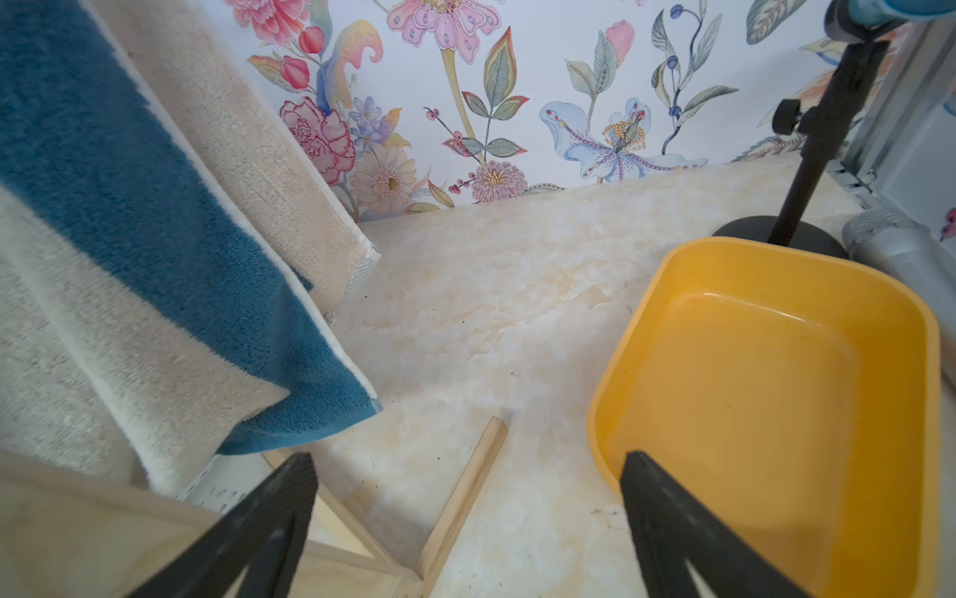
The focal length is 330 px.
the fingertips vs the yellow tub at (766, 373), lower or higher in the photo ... lower
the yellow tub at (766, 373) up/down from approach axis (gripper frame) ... down: 10.1 cm
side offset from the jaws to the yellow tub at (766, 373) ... right: 25.4 cm
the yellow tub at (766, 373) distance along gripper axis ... 16.4 cm
